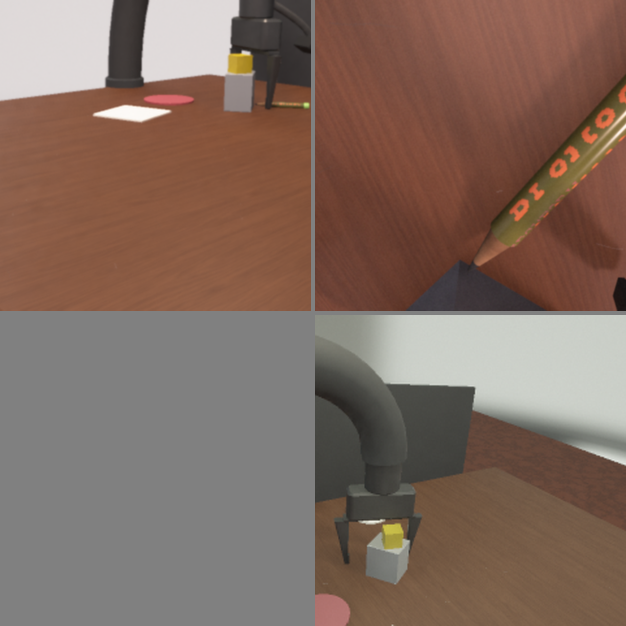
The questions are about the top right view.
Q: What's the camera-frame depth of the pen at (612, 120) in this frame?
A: About 99 millimeters from the camera.
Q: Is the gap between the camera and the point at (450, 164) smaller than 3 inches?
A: no
